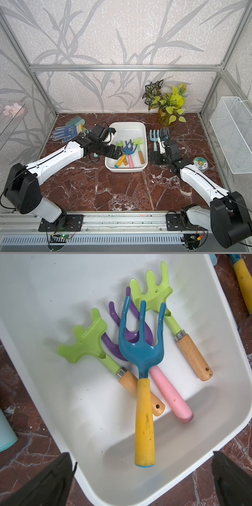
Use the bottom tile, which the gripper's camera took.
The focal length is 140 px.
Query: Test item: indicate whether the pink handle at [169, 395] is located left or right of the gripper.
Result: right
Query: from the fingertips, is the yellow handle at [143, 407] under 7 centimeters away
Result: no
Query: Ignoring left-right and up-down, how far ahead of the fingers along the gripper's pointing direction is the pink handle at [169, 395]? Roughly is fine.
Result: 0.12 meters
